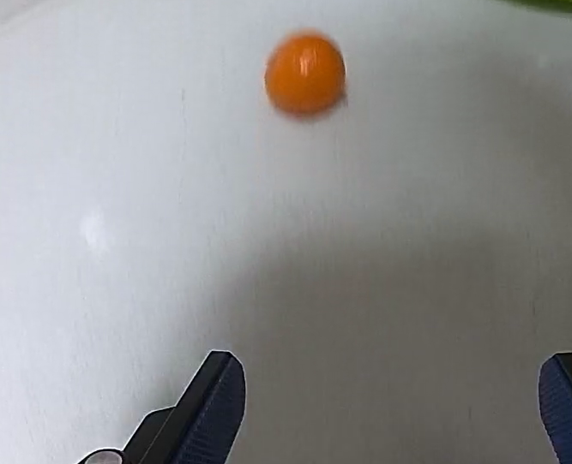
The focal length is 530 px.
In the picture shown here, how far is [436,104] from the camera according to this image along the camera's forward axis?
25.5cm

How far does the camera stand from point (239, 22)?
0.339m

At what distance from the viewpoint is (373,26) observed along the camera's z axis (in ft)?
1.026

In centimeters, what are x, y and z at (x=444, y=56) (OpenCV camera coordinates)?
(8.9, -10.2, 28.2)

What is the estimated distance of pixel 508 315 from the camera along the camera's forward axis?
0.176 meters

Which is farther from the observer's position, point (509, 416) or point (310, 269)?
point (310, 269)

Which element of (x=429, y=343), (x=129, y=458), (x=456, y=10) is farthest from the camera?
(x=456, y=10)

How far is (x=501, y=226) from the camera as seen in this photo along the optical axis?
201 millimetres

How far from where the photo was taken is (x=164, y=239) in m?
0.225

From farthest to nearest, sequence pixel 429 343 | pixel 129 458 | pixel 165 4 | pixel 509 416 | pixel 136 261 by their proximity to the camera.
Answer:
pixel 165 4 > pixel 136 261 > pixel 429 343 > pixel 509 416 > pixel 129 458

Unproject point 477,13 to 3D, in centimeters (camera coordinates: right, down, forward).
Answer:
(12.2, -14.7, 31.3)

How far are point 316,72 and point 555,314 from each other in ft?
0.492

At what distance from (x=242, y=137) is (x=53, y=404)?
15.2 centimetres

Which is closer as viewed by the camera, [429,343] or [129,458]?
[129,458]

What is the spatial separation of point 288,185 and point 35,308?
0.127m

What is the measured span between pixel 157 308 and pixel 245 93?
0.440ft

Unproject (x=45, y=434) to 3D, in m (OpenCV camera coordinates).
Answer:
(-0.094, 0.075, 0.175)

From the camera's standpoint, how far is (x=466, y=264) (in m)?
0.193

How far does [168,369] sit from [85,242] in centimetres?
8.1

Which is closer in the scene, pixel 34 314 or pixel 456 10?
pixel 34 314

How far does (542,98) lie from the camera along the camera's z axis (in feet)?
0.815

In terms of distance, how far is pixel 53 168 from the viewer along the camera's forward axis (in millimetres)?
271

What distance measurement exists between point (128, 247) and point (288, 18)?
0.196 meters
